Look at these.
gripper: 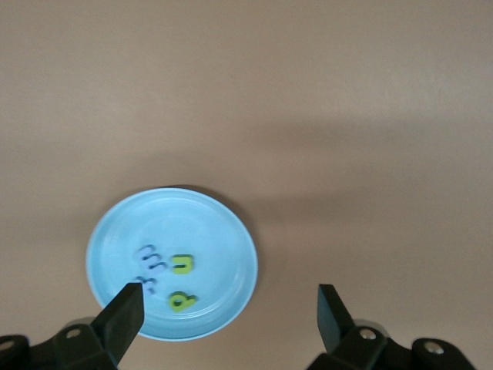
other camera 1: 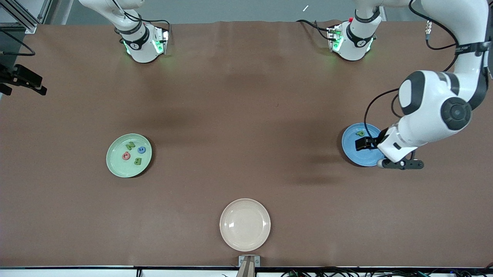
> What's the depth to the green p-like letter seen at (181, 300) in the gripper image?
Around 0.388 meters.
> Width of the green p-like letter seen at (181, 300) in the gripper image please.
Around 0.029 meters.
